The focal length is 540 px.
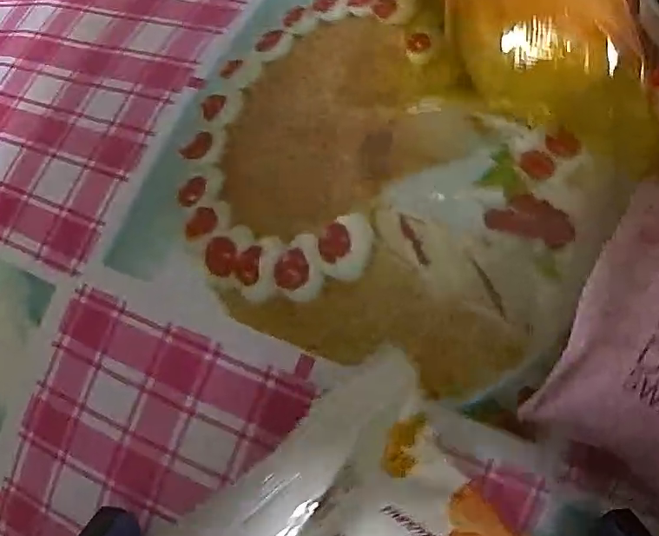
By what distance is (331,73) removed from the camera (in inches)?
4.21

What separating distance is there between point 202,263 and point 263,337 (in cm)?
1.8

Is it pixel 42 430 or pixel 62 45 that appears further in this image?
pixel 62 45

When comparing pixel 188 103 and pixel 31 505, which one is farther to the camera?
pixel 188 103

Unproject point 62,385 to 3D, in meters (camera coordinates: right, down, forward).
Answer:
(-0.051, 0.020, 0.091)

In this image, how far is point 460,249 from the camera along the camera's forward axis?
9.4cm

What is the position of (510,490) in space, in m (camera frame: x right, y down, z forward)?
(0.031, 0.037, 0.081)

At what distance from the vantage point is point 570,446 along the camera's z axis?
8.2 cm

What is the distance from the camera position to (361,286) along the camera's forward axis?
93 mm

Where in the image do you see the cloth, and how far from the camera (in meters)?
(35, 51), 0.118 meters

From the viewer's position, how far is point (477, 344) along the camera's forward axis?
0.291 feet

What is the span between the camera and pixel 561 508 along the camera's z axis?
0.079 meters

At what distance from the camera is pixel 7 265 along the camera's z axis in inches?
3.93

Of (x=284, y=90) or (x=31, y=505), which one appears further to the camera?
(x=284, y=90)

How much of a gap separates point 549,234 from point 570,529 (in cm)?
5.4

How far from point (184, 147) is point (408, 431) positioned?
0.229ft

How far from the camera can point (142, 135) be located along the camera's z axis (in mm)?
106
